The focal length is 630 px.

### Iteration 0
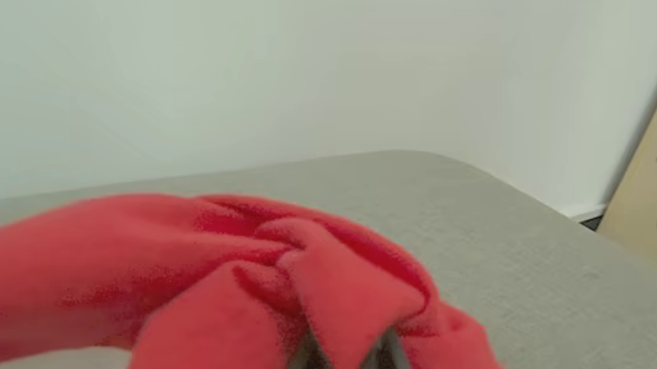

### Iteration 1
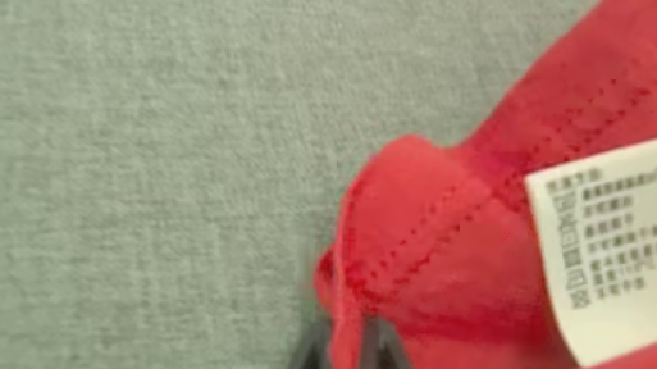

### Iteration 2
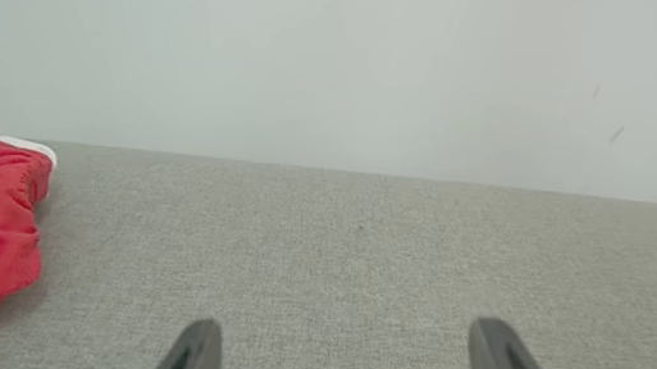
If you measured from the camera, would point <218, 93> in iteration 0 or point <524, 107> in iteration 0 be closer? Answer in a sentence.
That's point <218, 93> in iteration 0.

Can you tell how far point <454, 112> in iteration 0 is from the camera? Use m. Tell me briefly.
Looks like 0.832 metres.

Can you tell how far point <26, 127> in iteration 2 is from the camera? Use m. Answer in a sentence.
Point <26, 127> in iteration 2 sits about 0.560 metres away.

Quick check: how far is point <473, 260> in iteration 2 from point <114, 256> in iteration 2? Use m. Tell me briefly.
Roughly 0.169 metres in a straight line.

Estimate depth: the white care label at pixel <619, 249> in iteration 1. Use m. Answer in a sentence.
That's 0.094 metres.

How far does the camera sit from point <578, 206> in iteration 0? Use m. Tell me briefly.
1.161 metres.

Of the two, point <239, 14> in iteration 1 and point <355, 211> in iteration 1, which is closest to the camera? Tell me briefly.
Going with point <355, 211> in iteration 1.

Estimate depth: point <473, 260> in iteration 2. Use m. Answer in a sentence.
It's roughly 0.305 metres from the lens.

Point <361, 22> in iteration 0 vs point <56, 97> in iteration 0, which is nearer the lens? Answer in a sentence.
Point <56, 97> in iteration 0 is in front.

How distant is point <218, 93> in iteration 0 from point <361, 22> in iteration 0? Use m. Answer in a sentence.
I get 0.176 metres.

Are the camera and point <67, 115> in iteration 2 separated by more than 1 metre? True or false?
false

